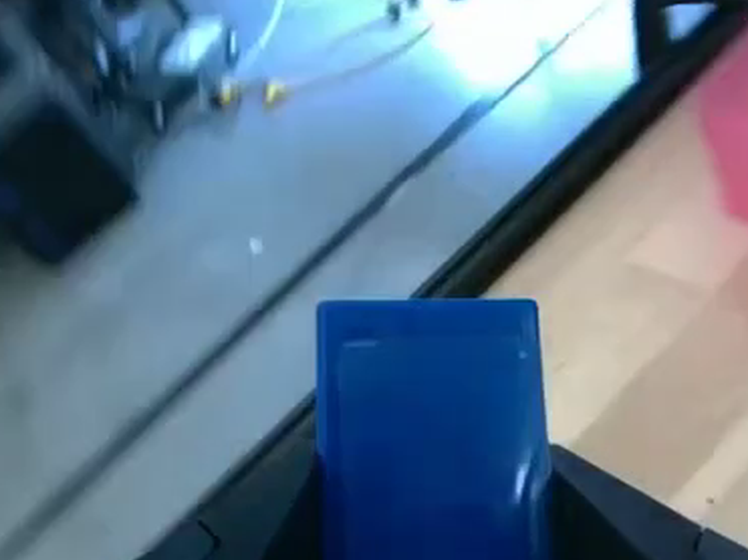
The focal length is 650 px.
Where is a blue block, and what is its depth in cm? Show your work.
Location: (430, 492)
Edge pixels: (324, 508), (550, 504)
Apparent size = √((550 - 324)² + (508 - 504)²) = 226 px
Physical size ≈ 3.2 cm
Depth = focal length · physical size / apparent size = 650 · 3.2 / 226 = 9.2 cm
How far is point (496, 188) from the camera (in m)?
1.726
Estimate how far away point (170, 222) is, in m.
2.397
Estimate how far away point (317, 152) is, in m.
2.256
